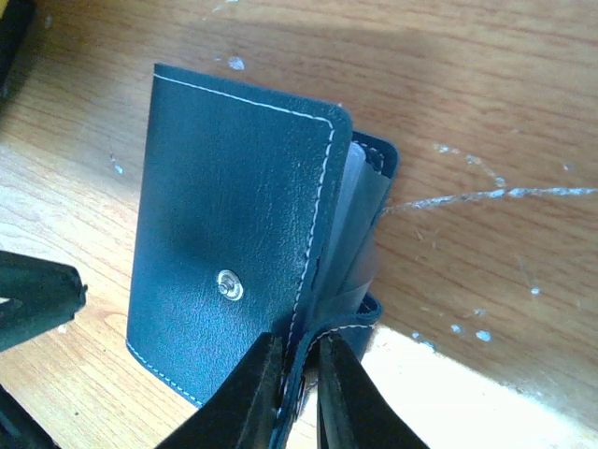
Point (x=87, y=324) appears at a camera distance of 0.19m.
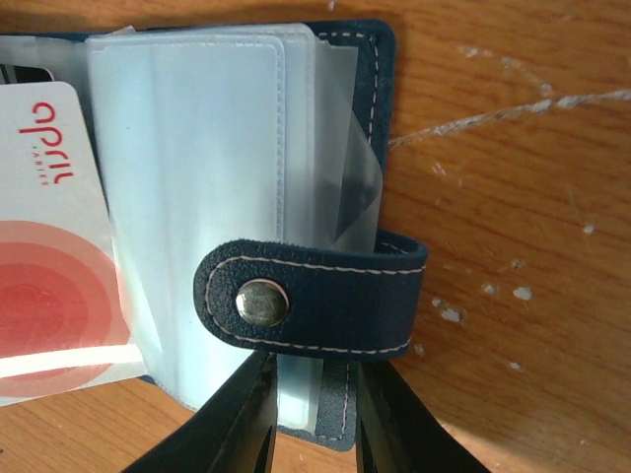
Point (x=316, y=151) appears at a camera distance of 0.08m.
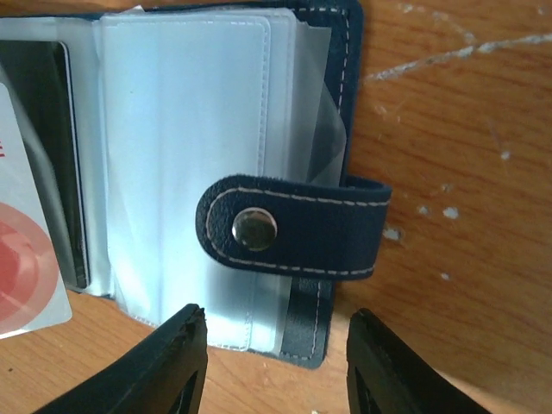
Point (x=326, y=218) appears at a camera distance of 0.07m.
